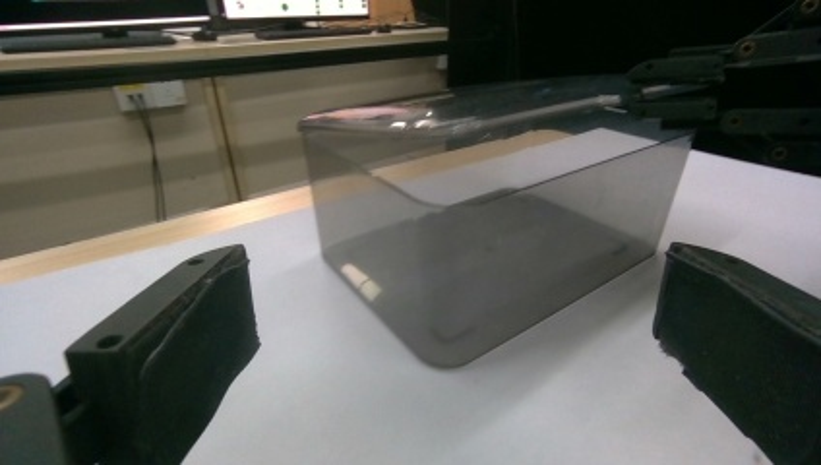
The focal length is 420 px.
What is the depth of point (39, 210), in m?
1.147
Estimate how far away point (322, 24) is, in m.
1.697
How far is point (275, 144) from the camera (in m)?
1.500
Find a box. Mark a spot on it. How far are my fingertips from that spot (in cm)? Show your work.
Where the fingertips would meet: pixel (447, 260), depth ≈ 11.4 cm
Box: pixel (556, 202), depth ≈ 21.5 cm
Ahead = object depth - fingertip depth = 21.5 - 11.4 = 10.1 cm
Right of the fingertips ≈ 6.5 cm
Down from the fingertips ≈ -2.3 cm
Distance = sqrt(ahead^2 + right^2 + down^2) = sqrt(10.1^2 + 6.5^2 + (-2.3)^2) = 12.2 cm
